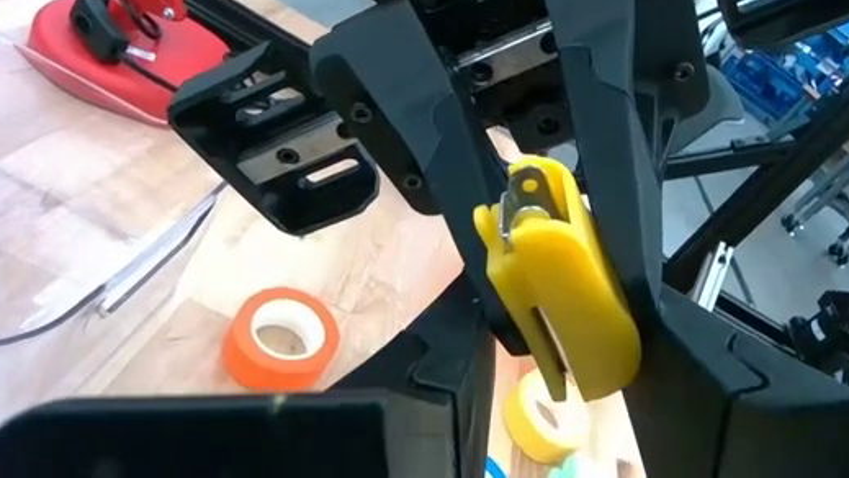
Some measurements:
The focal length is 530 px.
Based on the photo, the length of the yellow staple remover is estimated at 0.037 meters.
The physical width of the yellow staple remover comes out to 0.016 meters.
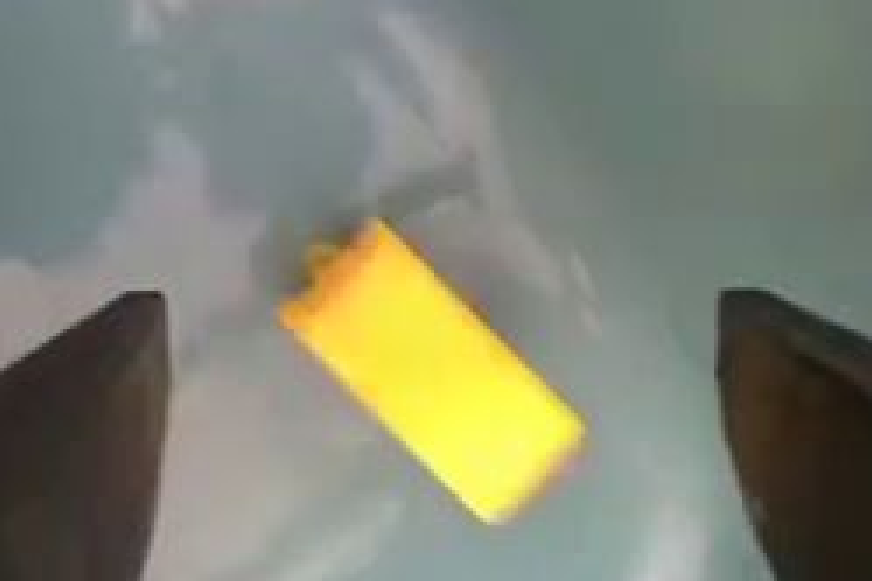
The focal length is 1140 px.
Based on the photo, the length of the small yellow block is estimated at 0.043 meters.
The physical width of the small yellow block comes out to 0.019 meters.
